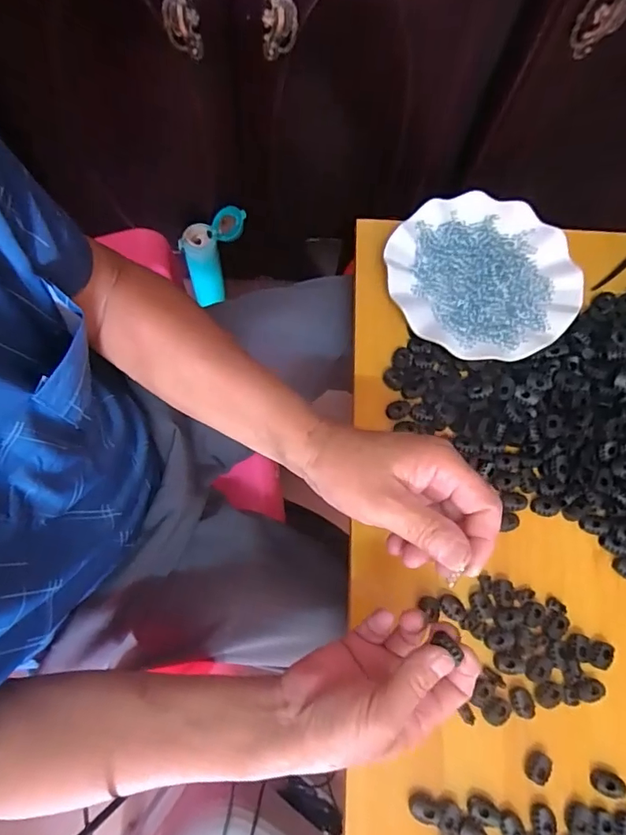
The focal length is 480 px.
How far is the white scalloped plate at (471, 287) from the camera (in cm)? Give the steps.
Endpoints: (387, 275), (584, 275)
True size ≈ 19.7 cm
Size in the image = 584 - 387 = 197 px
Distance = focal length × true size / size in the image = 480 × 19.7 / 197 = 48.0 cm
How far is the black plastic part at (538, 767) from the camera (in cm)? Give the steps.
Endpoints: (538, 749), (538, 785)
True size ≈ 2.8 cm
Size in the image = 785 - 749 = 36 px
Distance = focal length × true size / size in the image = 480 × 2.8 / 36 = 37.3 cm
